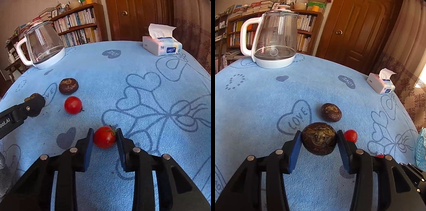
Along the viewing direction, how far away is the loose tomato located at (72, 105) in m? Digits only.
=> 0.145
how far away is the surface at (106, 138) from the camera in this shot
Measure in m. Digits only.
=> 0.107
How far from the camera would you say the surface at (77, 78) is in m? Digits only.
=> 0.223
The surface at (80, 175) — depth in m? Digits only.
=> 0.099
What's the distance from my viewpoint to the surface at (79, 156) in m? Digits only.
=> 0.072
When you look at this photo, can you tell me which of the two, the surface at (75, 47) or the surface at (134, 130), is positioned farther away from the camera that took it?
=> surface at (75, 47)
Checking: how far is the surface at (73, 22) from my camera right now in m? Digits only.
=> 0.879
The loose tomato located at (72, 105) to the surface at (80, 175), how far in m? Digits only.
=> 0.101
